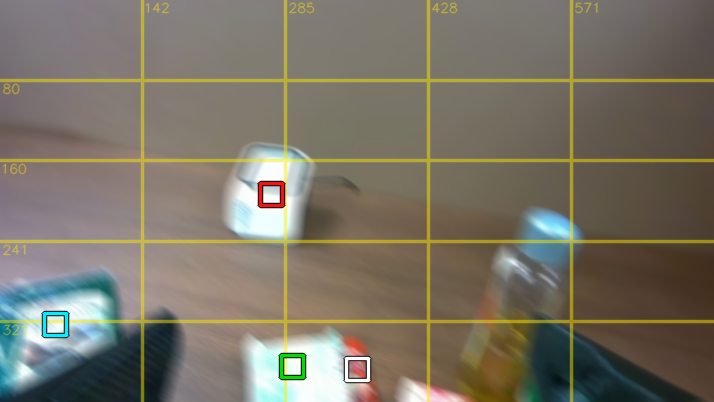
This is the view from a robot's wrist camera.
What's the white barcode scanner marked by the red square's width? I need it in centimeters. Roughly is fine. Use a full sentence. The white barcode scanner marked by the red square measures 9 cm across.
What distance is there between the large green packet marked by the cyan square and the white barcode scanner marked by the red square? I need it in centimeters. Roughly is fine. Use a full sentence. The estimated distance from the white barcode scanner marked by the red square to the large green packet marked by the cyan square is 24 cm.
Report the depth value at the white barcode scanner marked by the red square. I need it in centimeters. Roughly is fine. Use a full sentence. From the look of it, the white barcode scanner marked by the red square is 46 cm from the camera.
